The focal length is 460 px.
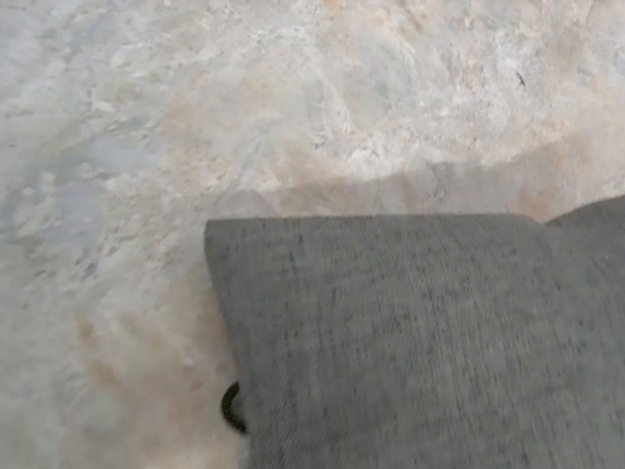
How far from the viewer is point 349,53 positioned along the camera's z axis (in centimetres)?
20.9

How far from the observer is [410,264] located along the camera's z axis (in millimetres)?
144

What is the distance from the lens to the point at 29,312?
0.148 metres

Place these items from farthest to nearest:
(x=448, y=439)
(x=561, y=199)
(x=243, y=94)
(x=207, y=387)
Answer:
(x=561, y=199), (x=243, y=94), (x=207, y=387), (x=448, y=439)

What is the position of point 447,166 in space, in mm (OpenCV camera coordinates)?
(64, -29, 209)

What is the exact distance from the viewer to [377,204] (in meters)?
0.192

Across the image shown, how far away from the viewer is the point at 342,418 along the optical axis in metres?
0.128

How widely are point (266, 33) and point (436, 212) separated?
98mm

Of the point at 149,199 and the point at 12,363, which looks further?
the point at 149,199

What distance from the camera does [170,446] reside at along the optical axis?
0.147 metres

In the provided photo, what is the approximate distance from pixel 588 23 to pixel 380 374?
0.268 meters

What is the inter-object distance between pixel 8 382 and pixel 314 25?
0.162 metres

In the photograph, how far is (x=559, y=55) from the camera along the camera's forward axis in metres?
0.257

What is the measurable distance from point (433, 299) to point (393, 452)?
0.144ft

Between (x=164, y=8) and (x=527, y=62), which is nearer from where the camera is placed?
(x=164, y=8)

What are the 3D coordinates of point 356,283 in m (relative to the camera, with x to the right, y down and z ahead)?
(0.014, 0.014, 0.140)

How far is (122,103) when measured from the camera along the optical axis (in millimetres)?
173

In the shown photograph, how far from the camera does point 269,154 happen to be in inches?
7.23

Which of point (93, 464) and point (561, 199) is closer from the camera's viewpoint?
point (93, 464)

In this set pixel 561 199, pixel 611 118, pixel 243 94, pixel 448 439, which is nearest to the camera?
pixel 448 439

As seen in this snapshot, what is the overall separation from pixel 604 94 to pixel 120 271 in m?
0.276

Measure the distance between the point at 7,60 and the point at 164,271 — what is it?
76 millimetres

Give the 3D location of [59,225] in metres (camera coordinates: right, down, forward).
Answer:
(-0.074, -0.001, 0.157)
